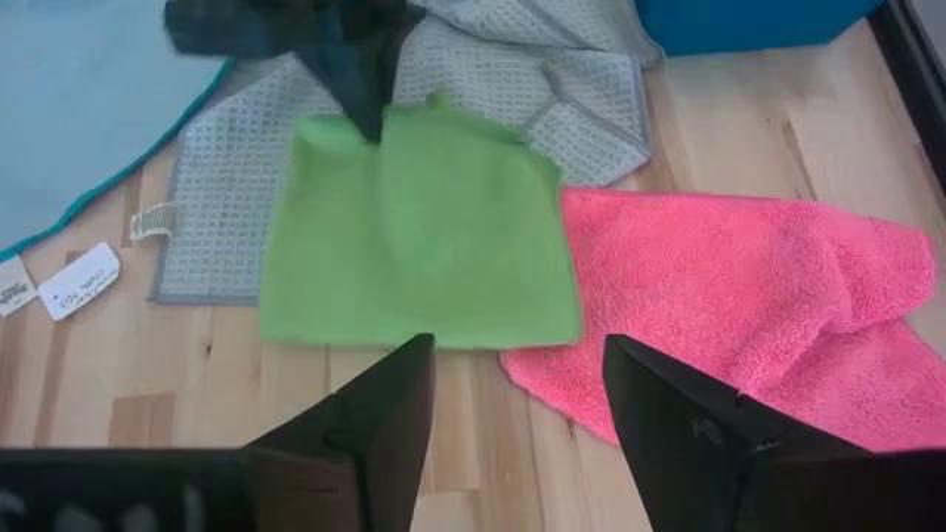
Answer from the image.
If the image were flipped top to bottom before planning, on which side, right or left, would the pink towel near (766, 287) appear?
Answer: Right.
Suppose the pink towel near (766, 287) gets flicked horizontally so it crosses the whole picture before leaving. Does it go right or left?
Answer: Left.
